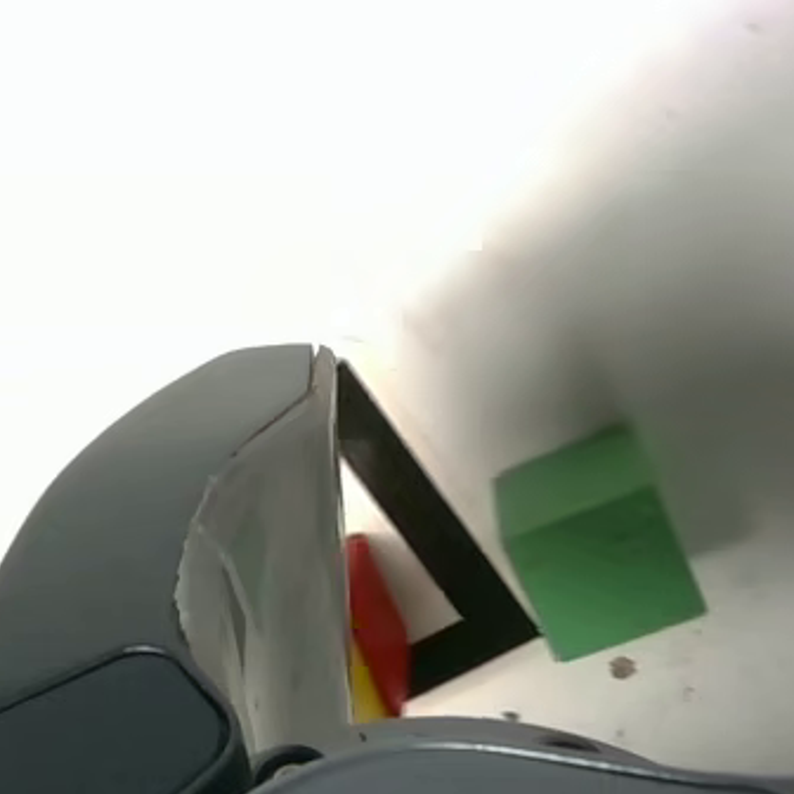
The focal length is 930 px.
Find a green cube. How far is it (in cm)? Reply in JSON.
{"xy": [596, 539], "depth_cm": 22.3}
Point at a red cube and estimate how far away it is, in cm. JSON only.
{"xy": [379, 610], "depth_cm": 27.2}
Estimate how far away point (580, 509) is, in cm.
22.2
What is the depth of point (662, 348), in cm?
24.3
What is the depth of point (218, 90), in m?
0.23
